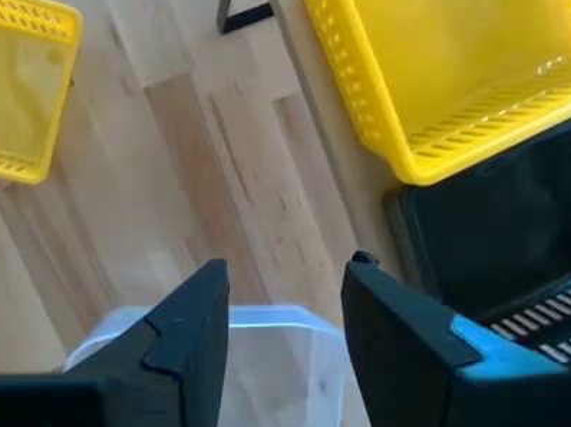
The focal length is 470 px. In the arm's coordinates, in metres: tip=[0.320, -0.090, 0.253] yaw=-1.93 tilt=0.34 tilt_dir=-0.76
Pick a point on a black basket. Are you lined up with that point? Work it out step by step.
Black basket: pixel (545, 244)
Spot straight below the gripper: (209, 205)
Gap right in the image: about 0.184 m
Gap up in the image: about -0.015 m
Image right, in the arm's axes = (cos(yaw), sin(yaw)) = (cos(-1.93), sin(-1.93)) = (-0.352, -0.936)
Image up, in the arm's axes = (-sin(yaw), cos(yaw)) = (0.936, -0.352)
Move = gap right * image right + gap up * image up = 0.184 * (-0.352, -0.936) + (-0.015) * (0.936, -0.352) = (-0.079, -0.167) m
Goal = tip + move = (0.320, -0.090) + (-0.079, -0.167) = (0.241, -0.257) m
Distance to move = sqrt((-0.079)^2 + (-0.167)^2) = 0.185 m
Lined up (within 0.02 m)? 0.185 >= 0.02, so no
